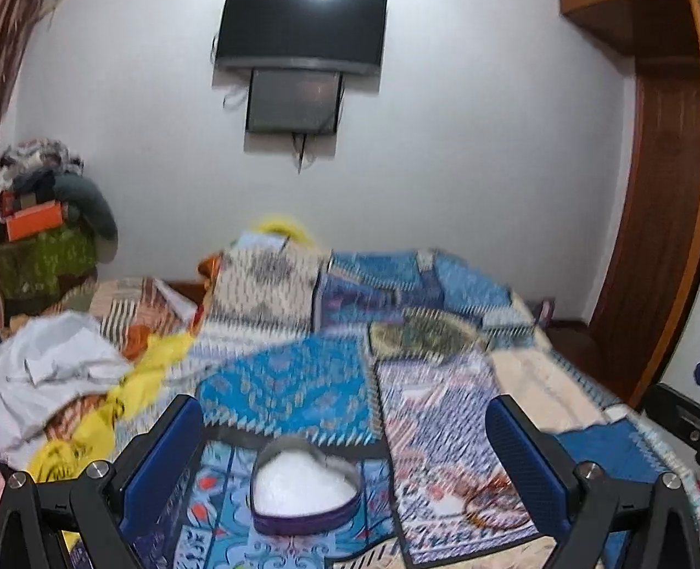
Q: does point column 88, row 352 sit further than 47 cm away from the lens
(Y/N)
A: Y
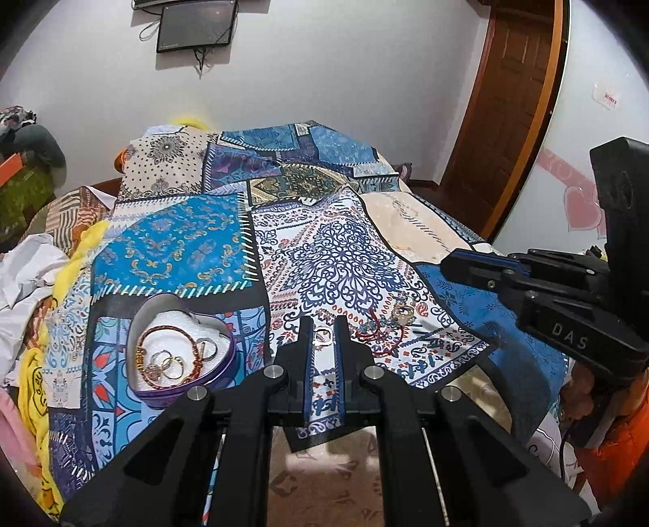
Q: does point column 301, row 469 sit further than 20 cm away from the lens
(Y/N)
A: N
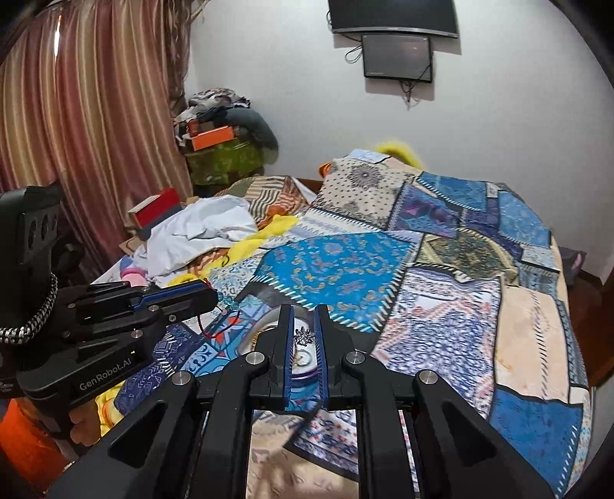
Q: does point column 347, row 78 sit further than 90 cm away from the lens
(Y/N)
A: Y
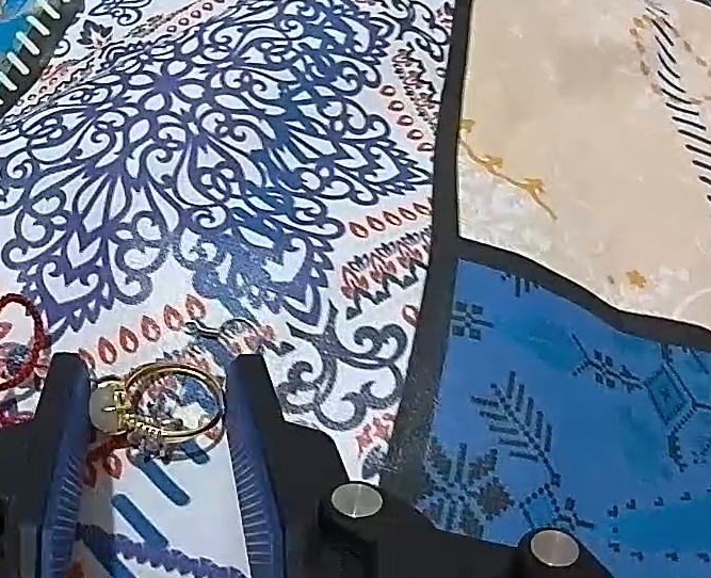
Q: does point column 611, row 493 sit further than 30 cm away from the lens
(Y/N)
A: N
